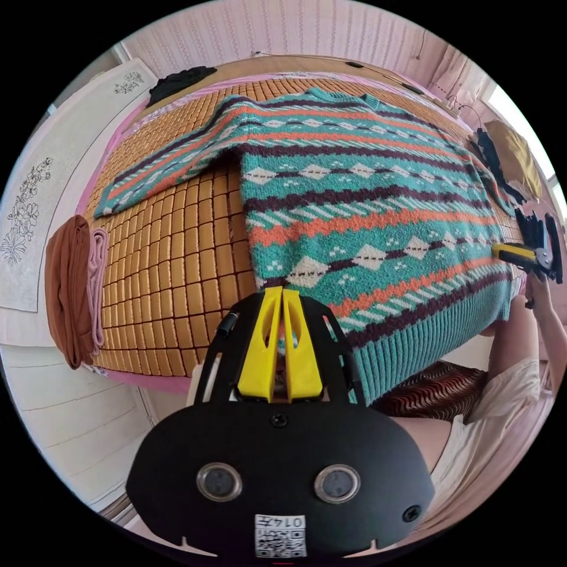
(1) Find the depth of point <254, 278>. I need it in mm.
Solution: 197 millimeters.
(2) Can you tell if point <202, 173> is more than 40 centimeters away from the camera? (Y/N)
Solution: N.
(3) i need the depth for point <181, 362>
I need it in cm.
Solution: 20.5 centimeters.
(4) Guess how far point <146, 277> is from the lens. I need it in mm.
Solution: 223 millimeters.
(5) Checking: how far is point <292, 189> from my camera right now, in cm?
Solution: 20.4 centimeters.
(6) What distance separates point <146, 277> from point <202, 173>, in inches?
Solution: 8.3 inches.
